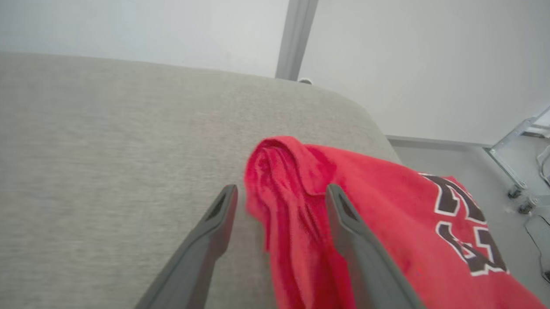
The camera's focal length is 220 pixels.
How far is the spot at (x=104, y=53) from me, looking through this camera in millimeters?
397 millimetres.
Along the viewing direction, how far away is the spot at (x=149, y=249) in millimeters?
144 millimetres.
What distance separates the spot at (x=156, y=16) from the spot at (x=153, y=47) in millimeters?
60 millimetres.
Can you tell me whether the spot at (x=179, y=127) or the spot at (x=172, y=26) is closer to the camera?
The spot at (x=179, y=127).
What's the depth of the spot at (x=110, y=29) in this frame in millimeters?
372 millimetres.
